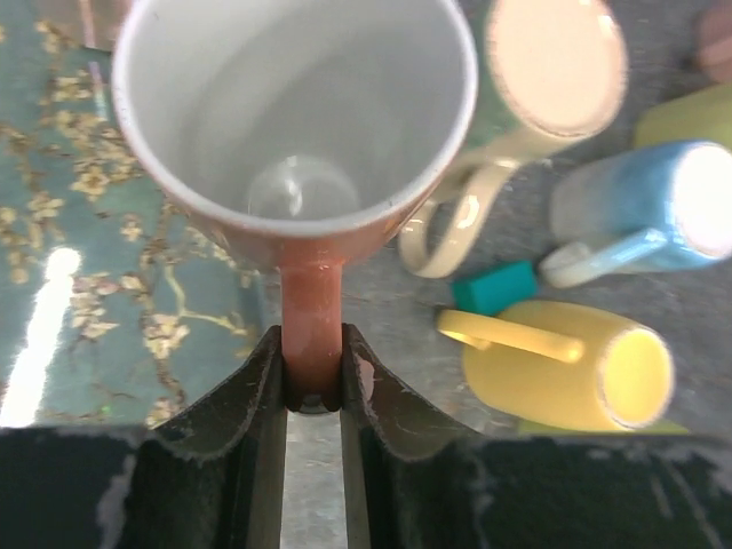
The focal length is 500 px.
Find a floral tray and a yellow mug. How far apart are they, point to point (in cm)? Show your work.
Floral tray: at (38, 303), depth ≈ 25.9 cm
Yellow mug: at (566, 363), depth ≈ 26.6 cm
Offset in the image plane ≈ 28.3 cm
Depth offset = 26.6 - 25.9 = 0.7 cm
Straight-line distance = √(offset in the image plane² + depth offset²) = √(28.3² + 0.7²) = 28.3 cm
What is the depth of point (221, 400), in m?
0.089
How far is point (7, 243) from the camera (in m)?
0.255
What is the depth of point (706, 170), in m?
0.301
